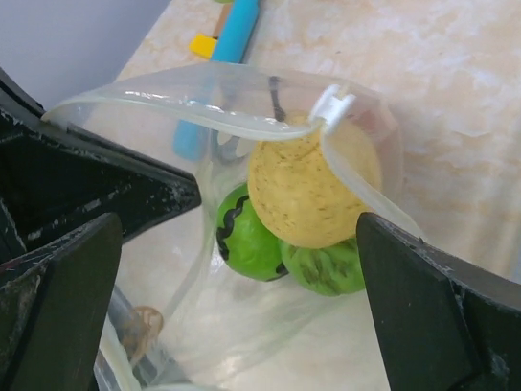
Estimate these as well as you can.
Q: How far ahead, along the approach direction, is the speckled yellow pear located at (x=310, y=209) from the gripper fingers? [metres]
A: 0.036
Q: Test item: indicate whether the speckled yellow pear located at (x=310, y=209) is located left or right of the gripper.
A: right
